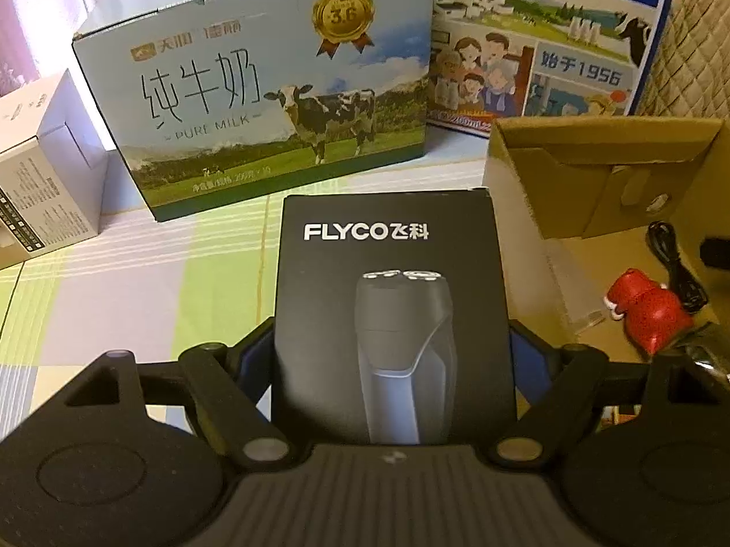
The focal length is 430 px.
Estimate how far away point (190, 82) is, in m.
0.285
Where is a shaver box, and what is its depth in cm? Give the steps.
Pixel: (392, 324)
Opposite edges: (275, 319), (507, 315)
Span in pixels = √((507 − 275)² + (319 − 315)²) = 232 px
Physical span ≈ 7.4 cm
Depth = focal length × physical span / span in pixels = 430 × 7.4 / 232 = 13.7 cm
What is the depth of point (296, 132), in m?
0.355
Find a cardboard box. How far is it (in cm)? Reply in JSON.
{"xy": [256, 70], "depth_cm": 29.9}
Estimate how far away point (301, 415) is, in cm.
11.7
